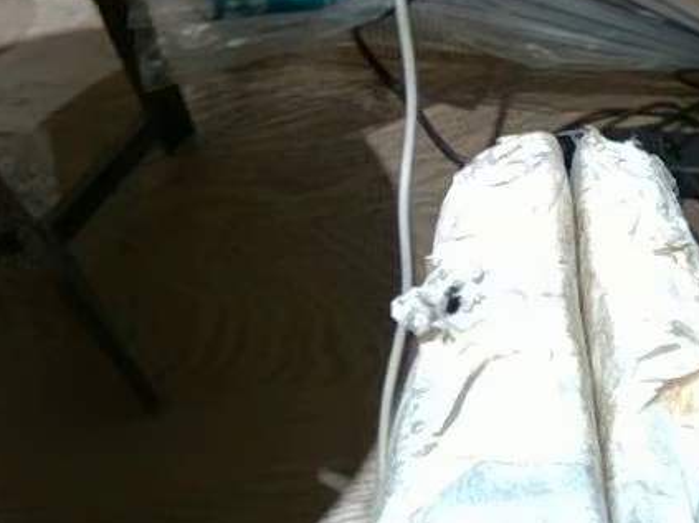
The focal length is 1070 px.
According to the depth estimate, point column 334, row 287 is 81.0 centimeters from the camera.
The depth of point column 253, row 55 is 85.3 centimeters.
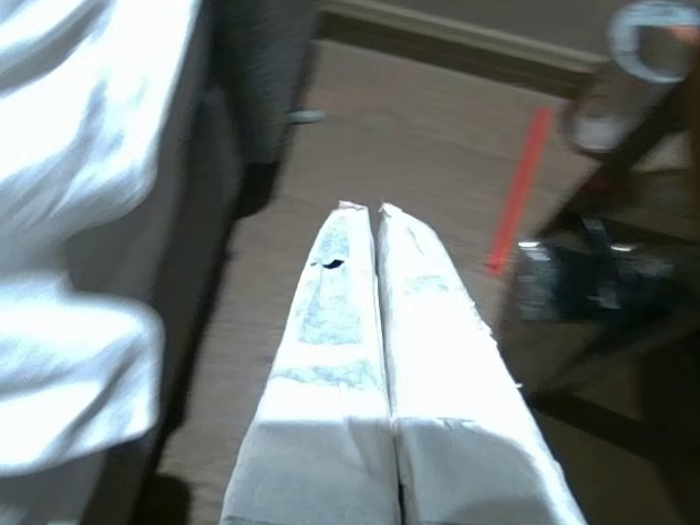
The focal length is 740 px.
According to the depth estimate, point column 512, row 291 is 85.1 centimeters from the camera.
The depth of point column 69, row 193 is 26.5 centimeters.
